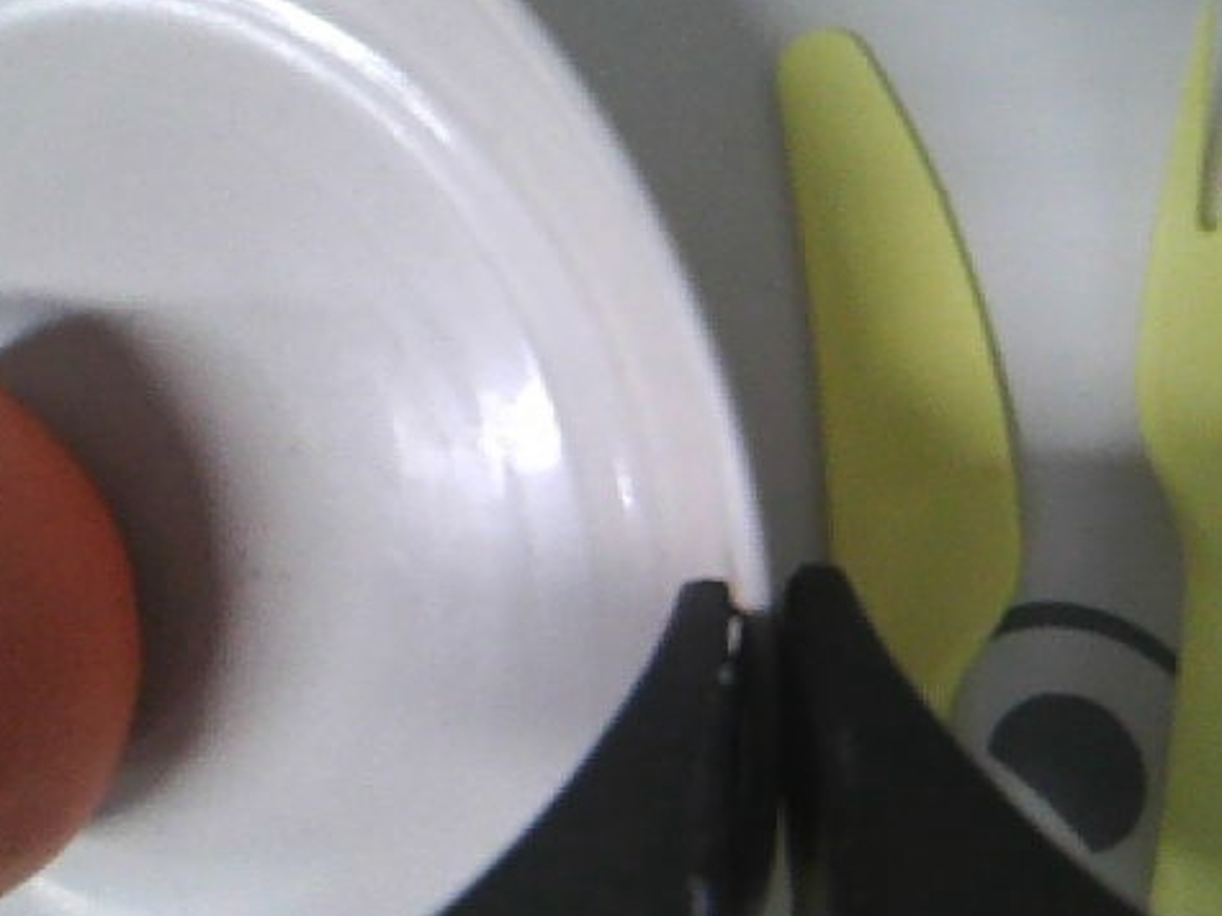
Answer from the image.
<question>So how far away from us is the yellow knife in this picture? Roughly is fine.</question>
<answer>That's 150 millimeters.</answer>
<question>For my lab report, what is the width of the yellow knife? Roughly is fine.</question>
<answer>Somewhere near 21 millimeters.</answer>
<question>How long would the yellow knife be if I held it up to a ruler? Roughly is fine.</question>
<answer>80 millimeters end to end.</answer>
